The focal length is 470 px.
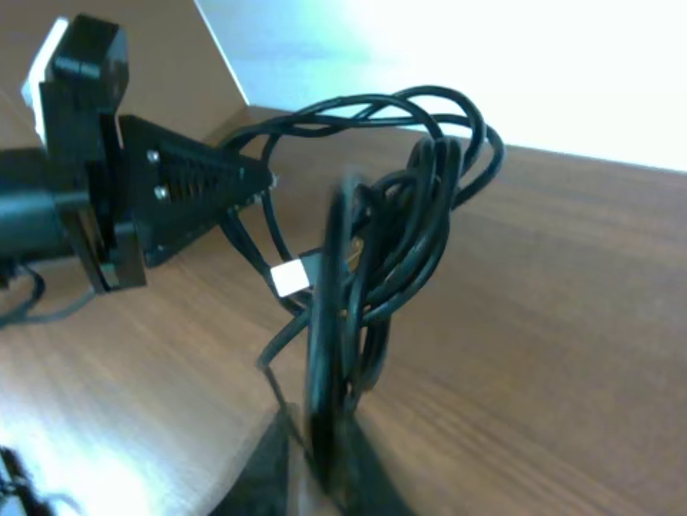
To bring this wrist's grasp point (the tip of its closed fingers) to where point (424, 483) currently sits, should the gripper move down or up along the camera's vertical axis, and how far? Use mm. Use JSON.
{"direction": "down", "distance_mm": 161}

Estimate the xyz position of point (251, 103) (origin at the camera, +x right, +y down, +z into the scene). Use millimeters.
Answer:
(-219, -364, 1087)

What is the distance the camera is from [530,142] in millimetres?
672

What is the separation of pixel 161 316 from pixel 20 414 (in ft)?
0.739

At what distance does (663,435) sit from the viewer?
38.2cm

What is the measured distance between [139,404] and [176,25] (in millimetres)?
743

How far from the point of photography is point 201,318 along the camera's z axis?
63.6 cm

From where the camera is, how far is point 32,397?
2.047 ft

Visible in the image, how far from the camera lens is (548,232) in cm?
56.0

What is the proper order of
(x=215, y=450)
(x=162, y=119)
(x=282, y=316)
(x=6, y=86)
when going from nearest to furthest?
1. (x=215, y=450)
2. (x=282, y=316)
3. (x=6, y=86)
4. (x=162, y=119)

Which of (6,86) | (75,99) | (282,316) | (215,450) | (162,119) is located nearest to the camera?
(75,99)

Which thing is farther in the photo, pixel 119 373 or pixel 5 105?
pixel 5 105

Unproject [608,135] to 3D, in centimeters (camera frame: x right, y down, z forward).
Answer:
(33.1, -15.3, 59.2)

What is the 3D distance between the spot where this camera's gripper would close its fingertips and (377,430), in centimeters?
38.3

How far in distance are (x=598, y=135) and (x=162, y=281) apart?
65.0 centimetres

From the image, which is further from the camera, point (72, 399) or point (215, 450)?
point (72, 399)

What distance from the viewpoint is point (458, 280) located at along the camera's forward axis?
55.2 centimetres

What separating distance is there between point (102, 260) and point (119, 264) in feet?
0.033

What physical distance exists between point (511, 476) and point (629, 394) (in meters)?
0.125

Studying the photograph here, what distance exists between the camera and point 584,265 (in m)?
0.514

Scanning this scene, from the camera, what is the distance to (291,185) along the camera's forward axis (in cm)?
79.7

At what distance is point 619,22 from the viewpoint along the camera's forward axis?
1.637 ft

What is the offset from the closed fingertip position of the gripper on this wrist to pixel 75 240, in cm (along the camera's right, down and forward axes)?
(-11.2, -4.2, 10.1)

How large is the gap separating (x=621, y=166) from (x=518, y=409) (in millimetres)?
358

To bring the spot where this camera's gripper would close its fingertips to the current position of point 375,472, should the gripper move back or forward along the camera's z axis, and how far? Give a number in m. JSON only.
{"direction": "back", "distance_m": 0.029}

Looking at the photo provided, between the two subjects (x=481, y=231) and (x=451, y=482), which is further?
(x=481, y=231)

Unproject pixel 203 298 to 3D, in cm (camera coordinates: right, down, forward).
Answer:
(-20.2, 5.9, 66.4)
